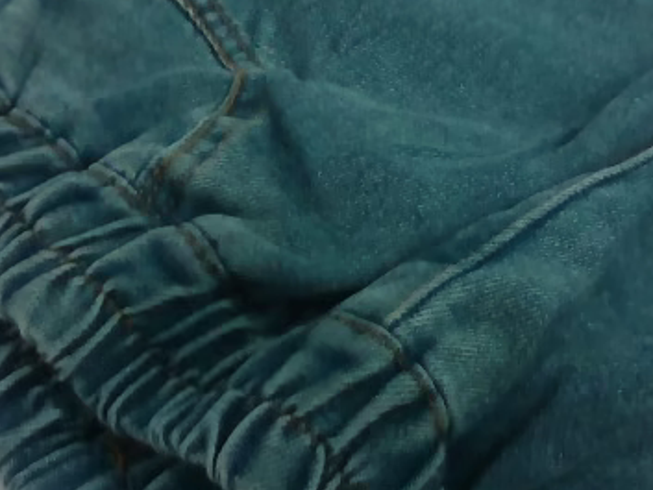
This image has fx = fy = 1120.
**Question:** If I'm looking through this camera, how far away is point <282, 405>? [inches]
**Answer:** Looks like 8.4 inches.

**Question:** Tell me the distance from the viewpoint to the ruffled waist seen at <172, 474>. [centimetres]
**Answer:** It's about 21.7 centimetres away.

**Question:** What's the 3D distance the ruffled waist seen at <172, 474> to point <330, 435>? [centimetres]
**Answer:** Looks like 3.2 centimetres.

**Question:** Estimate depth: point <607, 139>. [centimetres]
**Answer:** 29.5 centimetres from the camera.

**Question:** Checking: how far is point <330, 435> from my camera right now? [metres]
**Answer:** Its depth is about 0.211 metres.

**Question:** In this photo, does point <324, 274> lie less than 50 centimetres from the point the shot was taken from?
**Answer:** Yes

